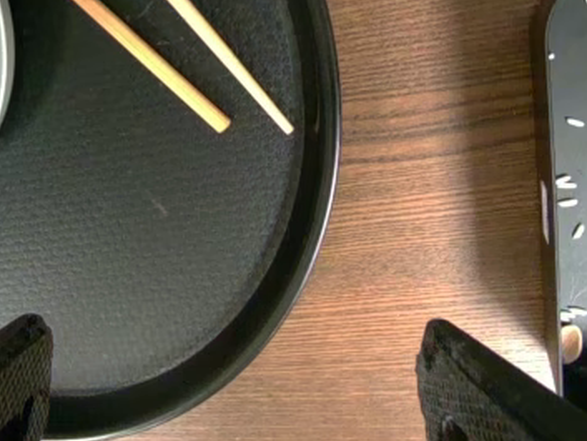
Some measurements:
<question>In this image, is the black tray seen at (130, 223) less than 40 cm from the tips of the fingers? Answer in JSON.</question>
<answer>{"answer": true}</answer>
